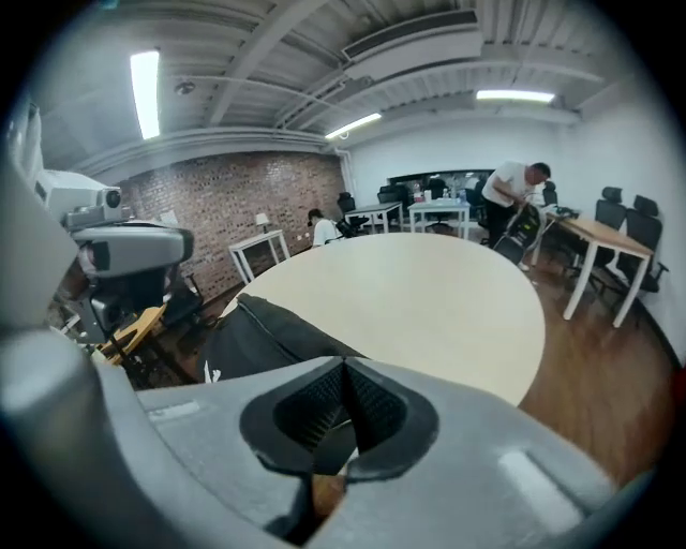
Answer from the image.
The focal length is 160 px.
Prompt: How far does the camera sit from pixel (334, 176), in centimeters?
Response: Approx. 401.2 centimeters.

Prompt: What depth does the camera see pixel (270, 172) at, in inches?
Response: Approx. 104.2 inches.

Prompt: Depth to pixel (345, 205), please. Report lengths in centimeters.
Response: Approx. 367.3 centimeters.

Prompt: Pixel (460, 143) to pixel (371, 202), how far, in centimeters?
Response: Approx. 272.1 centimeters.

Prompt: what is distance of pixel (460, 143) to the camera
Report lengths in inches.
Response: Approx. 97.5 inches.

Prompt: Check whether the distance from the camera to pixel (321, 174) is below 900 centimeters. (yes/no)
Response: Yes.

